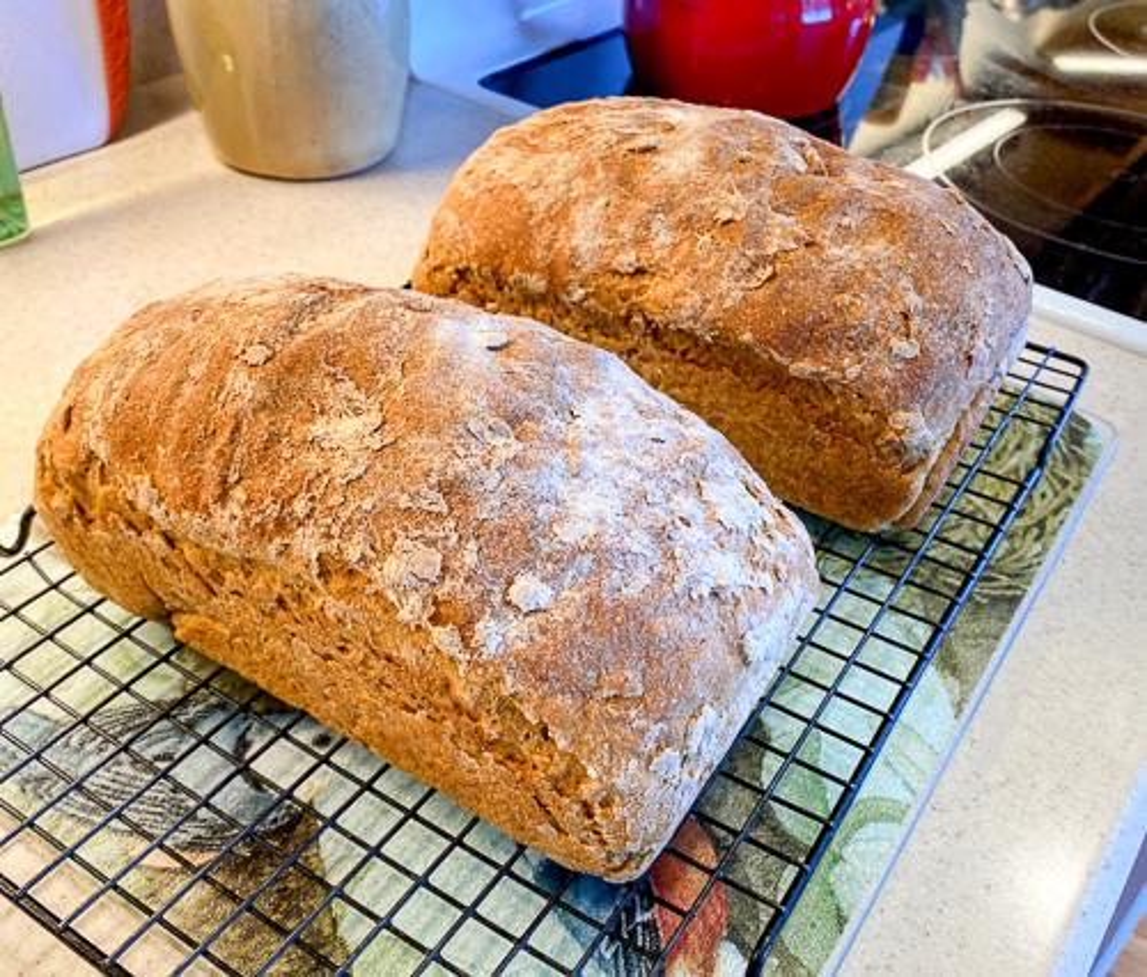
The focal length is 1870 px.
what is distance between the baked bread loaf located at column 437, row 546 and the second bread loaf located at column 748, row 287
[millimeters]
162 mm
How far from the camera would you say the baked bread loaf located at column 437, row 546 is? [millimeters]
478 mm
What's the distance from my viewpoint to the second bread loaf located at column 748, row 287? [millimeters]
588 mm
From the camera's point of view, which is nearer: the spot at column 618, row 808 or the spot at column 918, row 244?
The spot at column 618, row 808
